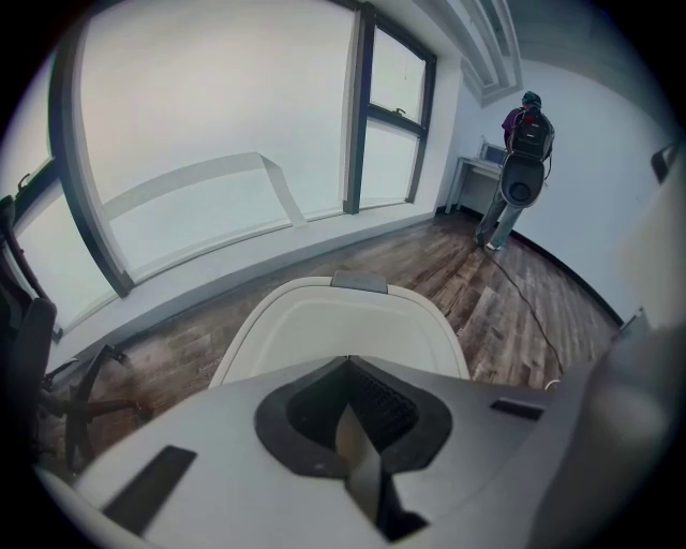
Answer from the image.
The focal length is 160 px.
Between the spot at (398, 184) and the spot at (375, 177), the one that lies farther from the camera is the spot at (398, 184).
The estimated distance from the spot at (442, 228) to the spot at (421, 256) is 721 mm.
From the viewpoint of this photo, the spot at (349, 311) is 139 mm away.
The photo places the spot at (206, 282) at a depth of 596 mm.
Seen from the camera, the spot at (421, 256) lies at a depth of 1010 mm.
